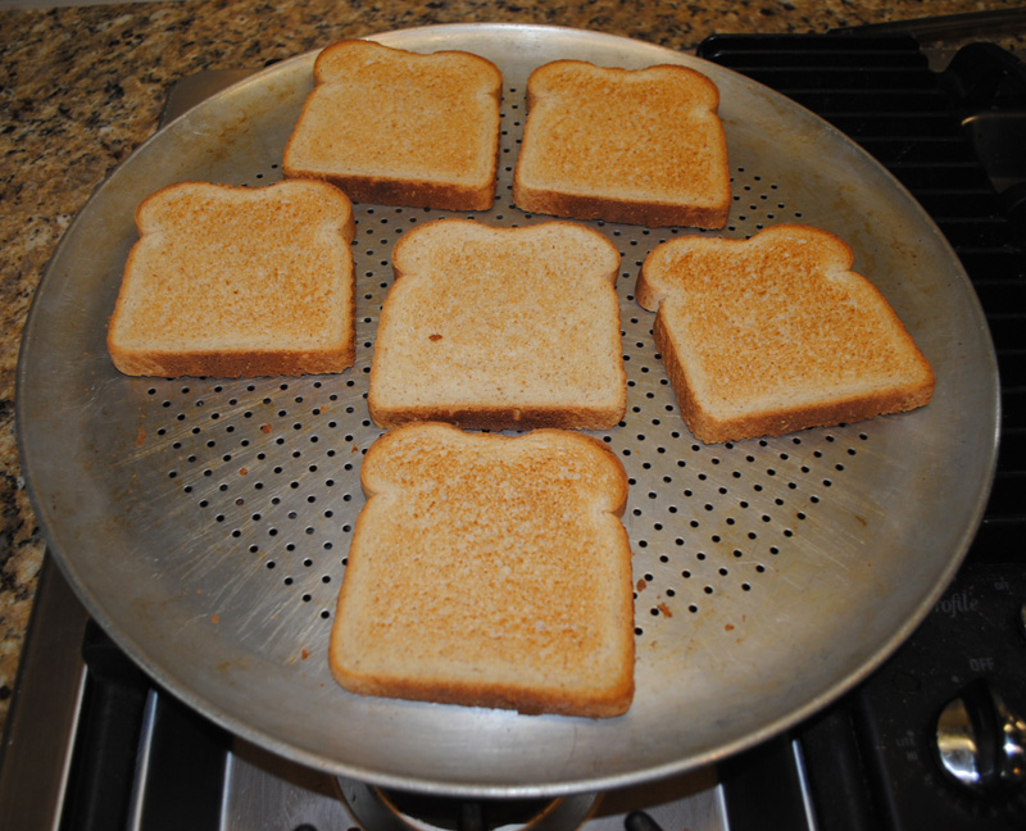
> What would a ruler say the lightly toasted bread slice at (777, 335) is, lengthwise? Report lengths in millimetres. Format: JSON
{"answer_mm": 137}
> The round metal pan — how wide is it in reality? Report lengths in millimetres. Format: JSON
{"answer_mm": 386}
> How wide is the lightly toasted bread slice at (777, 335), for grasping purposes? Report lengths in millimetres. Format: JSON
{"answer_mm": 98}
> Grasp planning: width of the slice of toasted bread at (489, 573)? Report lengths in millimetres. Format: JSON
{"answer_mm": 110}
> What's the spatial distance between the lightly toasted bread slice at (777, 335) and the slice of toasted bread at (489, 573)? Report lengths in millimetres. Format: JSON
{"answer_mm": 173}
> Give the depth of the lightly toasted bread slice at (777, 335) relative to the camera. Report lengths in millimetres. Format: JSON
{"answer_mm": 483}
